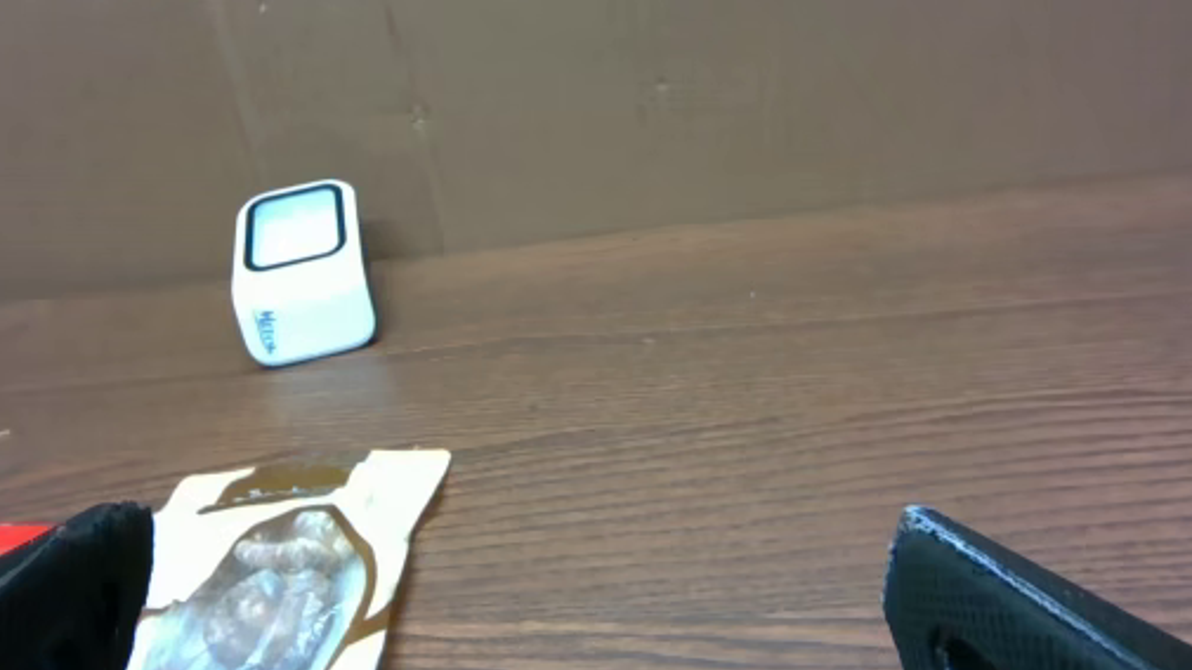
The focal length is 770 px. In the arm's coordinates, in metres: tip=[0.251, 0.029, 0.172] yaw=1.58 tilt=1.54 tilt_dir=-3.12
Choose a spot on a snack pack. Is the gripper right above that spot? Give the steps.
Snack pack: pixel (279, 541)
Spot straight below the gripper: below the image
Error right in the image ≈ -0.134 m
Error up in the image ≈ 0.177 m
Image right, in the arm's axes = (cos(yaw), sin(yaw)) = (cos(1.58), sin(1.58)) = (-0.009, 1.000)
Image up, in the arm's axes = (-sin(yaw), cos(yaw)) = (-1.000, -0.009)
Move = error right · image right + error up · image up = -0.134 · (-0.009, 1.000) + 0.177 · (-1.000, -0.009) = (-0.176, -0.136) m
New position = tip + move = (0.251, 0.029) + (-0.176, -0.136) = (0.075, -0.107) m
Distance to move = √((-0.176)² + (-0.136)²) = 0.222 m
Lined up (within 0.02 m)? 0.222 ≥ 0.02, so no
